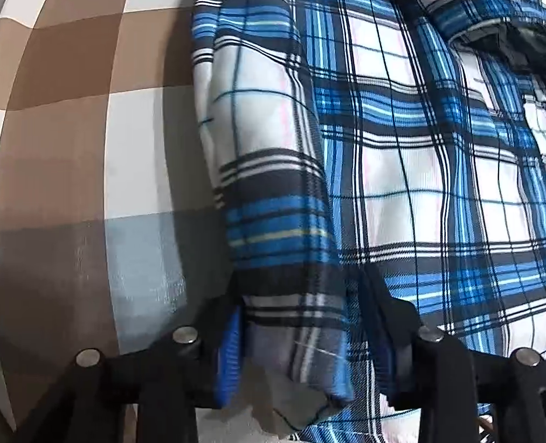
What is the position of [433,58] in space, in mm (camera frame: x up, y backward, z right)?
(90, -152, 88)

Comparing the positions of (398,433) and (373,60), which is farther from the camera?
(373,60)

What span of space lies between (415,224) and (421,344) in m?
0.067

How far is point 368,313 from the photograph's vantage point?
9.6 centimetres

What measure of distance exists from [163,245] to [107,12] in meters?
0.118

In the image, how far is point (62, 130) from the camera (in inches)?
4.24

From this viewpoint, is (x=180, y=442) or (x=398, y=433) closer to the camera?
(x=180, y=442)

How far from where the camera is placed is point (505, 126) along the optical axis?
161 mm

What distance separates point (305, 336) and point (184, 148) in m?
0.078

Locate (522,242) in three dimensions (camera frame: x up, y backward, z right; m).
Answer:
(-0.015, -0.141, 0.133)

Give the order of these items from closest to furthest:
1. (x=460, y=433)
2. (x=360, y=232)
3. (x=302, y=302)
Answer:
1. (x=460, y=433)
2. (x=302, y=302)
3. (x=360, y=232)

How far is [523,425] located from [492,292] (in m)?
0.104

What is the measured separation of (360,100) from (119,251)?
0.386ft

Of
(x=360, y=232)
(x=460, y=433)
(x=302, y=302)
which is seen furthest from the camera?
(x=360, y=232)

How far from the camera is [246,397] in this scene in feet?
0.343

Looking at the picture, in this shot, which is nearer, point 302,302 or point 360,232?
point 302,302

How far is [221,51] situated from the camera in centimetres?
10.7

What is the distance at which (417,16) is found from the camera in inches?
6.31

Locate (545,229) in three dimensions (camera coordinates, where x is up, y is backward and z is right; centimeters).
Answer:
(-0.9, -14.8, 16.1)

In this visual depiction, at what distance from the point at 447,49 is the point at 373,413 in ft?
0.629

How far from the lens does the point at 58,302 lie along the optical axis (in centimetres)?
9.5

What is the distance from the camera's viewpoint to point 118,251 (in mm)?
105

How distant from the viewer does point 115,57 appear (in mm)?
119
